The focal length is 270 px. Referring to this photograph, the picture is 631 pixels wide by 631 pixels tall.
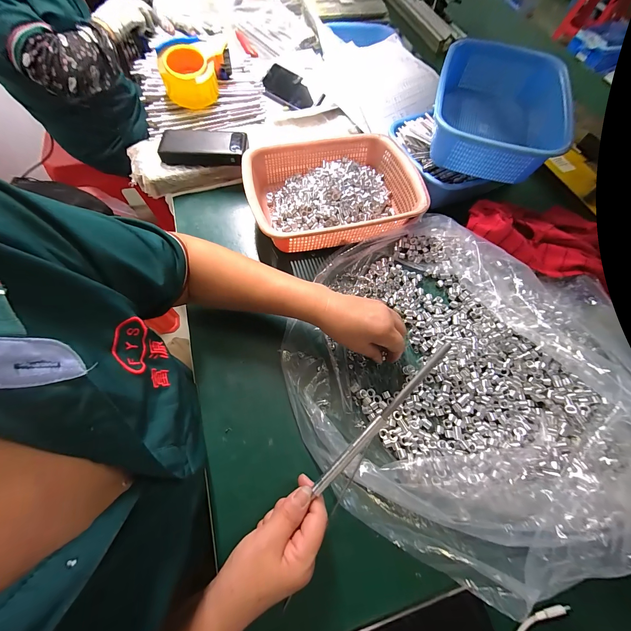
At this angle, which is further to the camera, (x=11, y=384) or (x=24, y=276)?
(x=24, y=276)

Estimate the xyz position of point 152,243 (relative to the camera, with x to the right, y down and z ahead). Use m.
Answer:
(-0.170, -0.075, 0.280)

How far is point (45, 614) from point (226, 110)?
715mm

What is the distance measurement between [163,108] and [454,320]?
0.682m

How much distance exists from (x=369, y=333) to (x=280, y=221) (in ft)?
0.915

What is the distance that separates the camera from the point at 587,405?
361mm

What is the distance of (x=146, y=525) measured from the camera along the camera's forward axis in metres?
0.192

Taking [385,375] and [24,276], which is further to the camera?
[385,375]

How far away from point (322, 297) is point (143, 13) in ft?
2.959

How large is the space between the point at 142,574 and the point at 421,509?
270 mm

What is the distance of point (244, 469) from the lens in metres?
0.336

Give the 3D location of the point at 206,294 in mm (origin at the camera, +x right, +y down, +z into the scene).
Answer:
(-145, -28, 359)

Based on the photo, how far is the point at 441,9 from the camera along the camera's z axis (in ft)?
2.676

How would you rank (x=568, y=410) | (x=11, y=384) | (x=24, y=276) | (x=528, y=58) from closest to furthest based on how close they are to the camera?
(x=11, y=384), (x=24, y=276), (x=568, y=410), (x=528, y=58)

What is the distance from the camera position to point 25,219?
0.177 m

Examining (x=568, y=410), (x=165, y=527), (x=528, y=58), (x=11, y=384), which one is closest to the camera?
(x=11, y=384)

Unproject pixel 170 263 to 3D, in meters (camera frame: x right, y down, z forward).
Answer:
(-0.159, -0.057, 0.294)

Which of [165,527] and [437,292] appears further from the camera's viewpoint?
[437,292]

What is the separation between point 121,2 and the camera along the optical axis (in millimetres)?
643

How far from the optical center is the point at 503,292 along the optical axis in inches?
17.23

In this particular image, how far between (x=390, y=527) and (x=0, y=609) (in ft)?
1.010

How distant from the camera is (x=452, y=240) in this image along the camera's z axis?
1.541 feet

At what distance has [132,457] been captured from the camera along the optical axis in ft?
0.587
